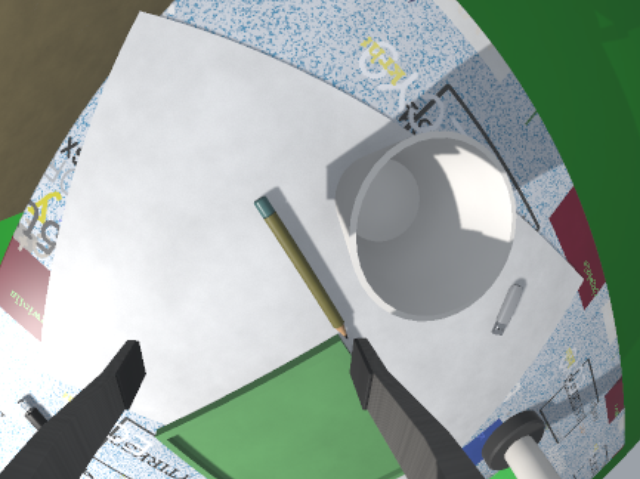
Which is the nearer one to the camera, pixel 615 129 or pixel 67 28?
pixel 67 28

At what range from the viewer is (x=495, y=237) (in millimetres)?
168

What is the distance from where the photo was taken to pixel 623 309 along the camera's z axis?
1.38 meters

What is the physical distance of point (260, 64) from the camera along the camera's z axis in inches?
7.69

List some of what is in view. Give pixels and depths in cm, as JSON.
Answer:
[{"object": "plug", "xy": [507, 309], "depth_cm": 27.1}, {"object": "pen", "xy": [300, 263], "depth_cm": 22.5}, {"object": "cup", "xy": [427, 223], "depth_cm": 22.2}, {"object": "tray", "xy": [288, 439], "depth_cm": 27.6}]

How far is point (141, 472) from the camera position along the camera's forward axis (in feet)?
0.88

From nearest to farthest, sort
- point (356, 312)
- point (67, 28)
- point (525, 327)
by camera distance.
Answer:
1. point (356, 312)
2. point (525, 327)
3. point (67, 28)

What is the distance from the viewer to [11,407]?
223 mm

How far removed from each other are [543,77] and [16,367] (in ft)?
4.87

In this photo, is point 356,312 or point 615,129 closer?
point 356,312

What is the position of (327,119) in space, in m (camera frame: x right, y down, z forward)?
(0.006, -0.077, 0.212)

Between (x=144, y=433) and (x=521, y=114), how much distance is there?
43.1 cm

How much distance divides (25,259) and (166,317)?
126mm

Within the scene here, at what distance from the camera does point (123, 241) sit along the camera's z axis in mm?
208

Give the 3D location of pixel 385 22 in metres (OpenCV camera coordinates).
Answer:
(0.049, -0.147, 0.202)

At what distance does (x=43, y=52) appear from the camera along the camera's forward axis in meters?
0.41

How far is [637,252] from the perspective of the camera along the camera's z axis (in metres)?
1.29

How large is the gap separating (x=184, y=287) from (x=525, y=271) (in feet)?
0.93
